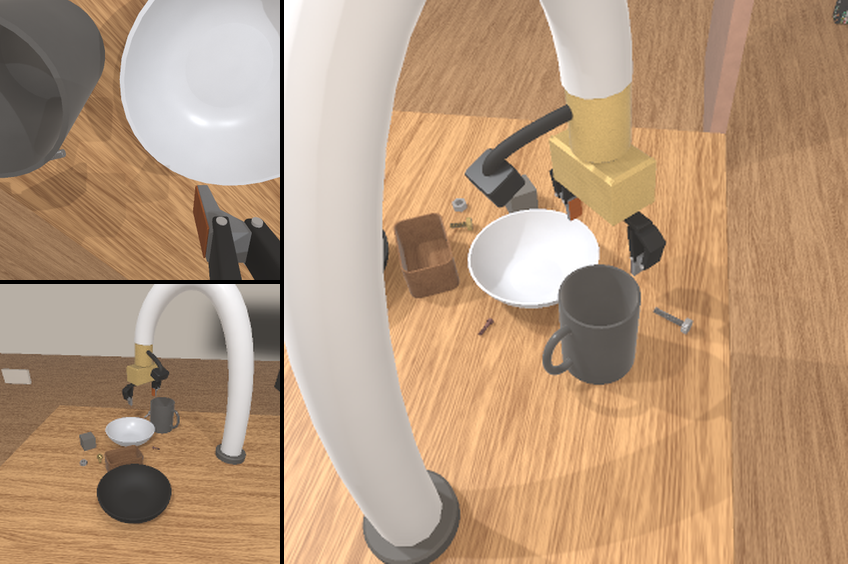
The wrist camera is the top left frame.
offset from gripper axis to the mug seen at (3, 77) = left 3.4 in, up 1.6 in
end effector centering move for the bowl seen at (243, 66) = right 4.2 in, up 1.8 in
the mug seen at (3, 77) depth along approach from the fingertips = 3.9 in
